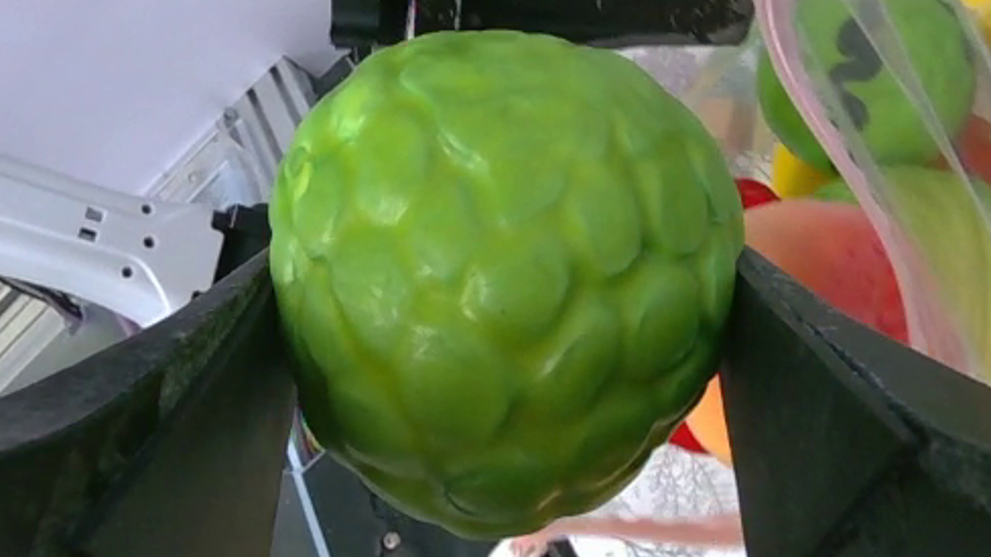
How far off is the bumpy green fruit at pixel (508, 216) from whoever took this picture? About 10.2cm.
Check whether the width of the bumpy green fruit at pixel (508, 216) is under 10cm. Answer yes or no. Yes.
